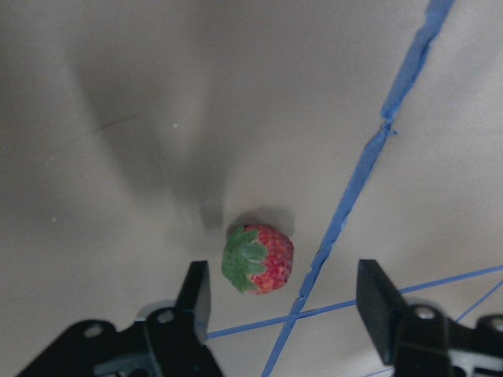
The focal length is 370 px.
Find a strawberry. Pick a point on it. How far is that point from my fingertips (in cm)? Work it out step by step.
Where the fingertips would meet: at (284, 276), depth ≈ 15.9 cm
Strawberry: at (257, 259), depth ≈ 15.7 cm
Forward = object depth - fingertip depth = 15.7 - 15.9 = -0.2 cm
Right of the fingertips ≈ -1.2 cm
Down from the fingertips ≈ -0.8 cm
Distance = √(forward² + right² + down²) = √((-0.2)² + (-1.2)² + (-0.8)²) = 1.5 cm
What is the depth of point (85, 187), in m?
0.130
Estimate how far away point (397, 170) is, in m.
0.178
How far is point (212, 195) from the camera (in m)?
0.152
